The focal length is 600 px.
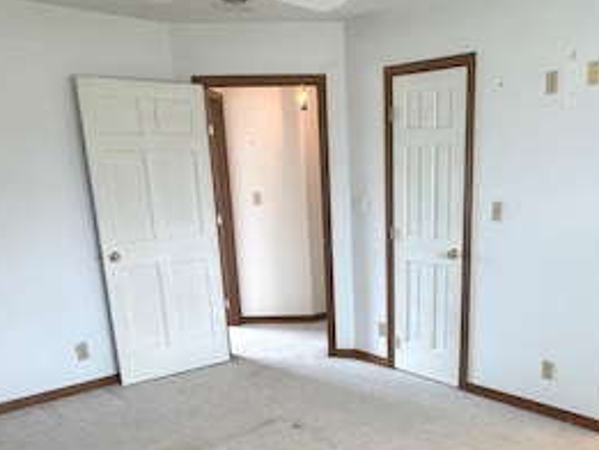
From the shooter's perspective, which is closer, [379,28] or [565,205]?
[565,205]

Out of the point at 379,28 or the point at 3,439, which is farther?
the point at 379,28

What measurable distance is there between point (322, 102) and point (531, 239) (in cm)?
178

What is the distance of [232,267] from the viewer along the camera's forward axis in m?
5.74

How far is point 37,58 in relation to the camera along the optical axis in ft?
12.7

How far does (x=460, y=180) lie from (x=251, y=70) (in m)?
1.63

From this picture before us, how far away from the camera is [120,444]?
10.4ft

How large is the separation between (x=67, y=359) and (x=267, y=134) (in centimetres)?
262

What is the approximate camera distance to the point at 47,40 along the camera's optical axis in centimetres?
391

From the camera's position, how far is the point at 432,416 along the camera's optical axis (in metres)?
3.22

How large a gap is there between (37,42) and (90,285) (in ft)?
4.63

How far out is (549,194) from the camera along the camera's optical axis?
10.00ft

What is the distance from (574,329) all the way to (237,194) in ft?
11.5

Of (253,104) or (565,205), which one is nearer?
(565,205)

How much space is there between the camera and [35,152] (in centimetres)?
388

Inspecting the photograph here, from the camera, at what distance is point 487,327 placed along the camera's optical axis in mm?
3410

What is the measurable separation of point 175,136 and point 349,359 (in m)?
1.94

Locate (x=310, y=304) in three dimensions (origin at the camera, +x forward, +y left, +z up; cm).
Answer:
(574, -15, -80)

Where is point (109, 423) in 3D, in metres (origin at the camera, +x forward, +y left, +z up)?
(3.45, 1.05, -1.15)

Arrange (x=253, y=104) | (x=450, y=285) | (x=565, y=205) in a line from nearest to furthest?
(x=565, y=205), (x=450, y=285), (x=253, y=104)

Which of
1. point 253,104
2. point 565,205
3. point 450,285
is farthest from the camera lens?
point 253,104

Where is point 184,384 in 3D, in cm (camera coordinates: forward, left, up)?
(403, 73, -109)

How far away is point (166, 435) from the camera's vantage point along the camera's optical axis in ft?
10.6
